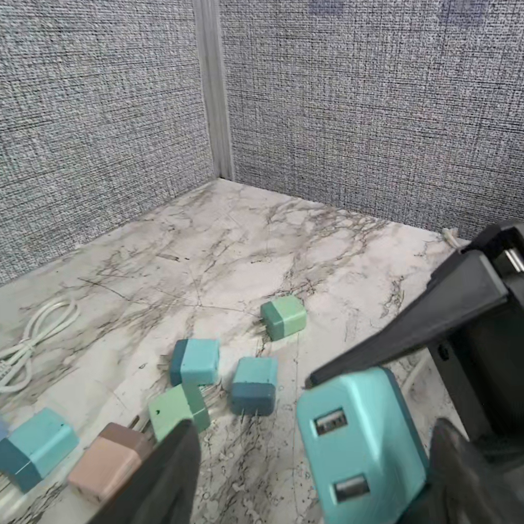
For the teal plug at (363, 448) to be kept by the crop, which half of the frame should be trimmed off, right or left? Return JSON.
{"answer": "left"}

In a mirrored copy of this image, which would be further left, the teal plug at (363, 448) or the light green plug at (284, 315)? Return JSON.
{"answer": "the teal plug"}

